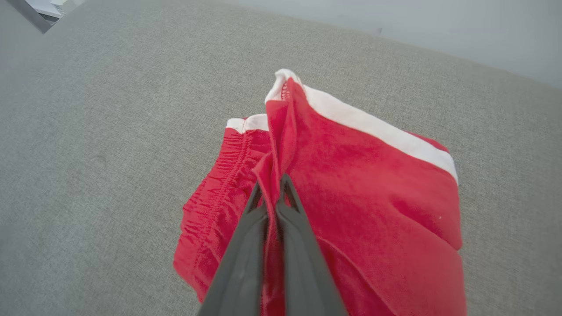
As far as I can tell, the point at (163, 52) is 9.7 inches from the camera.
Between the point at (213, 148) and the point at (328, 38), the nearer to the camera turns out to be the point at (213, 148).
The point at (160, 53) sits 9.7 inches from the camera.
Checking the point at (109, 136) against the point at (199, 27), the one with less depth is the point at (109, 136).
The distance from the point at (328, 38) to the point at (199, 27) is 6.2 inches.
In camera coordinates, the point at (161, 74) has a depth of 9.0 inches.
